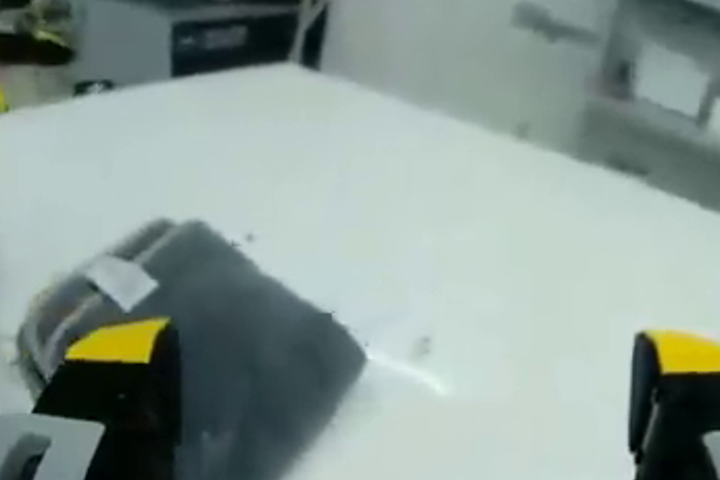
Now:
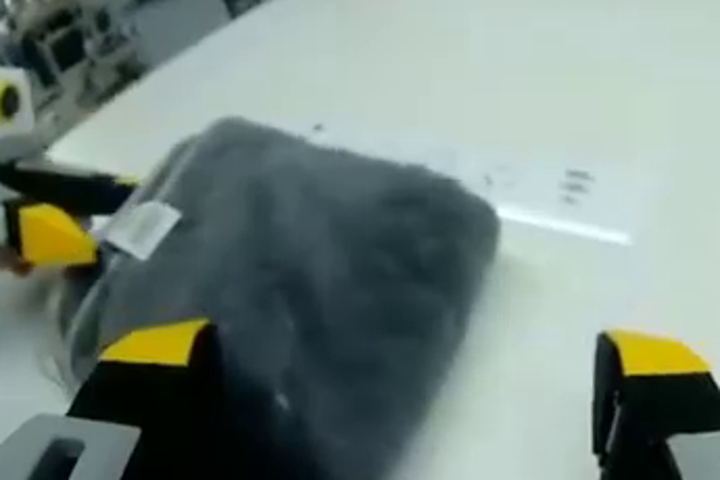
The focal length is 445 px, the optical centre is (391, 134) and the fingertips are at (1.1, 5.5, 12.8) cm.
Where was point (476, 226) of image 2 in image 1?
[351, 360]
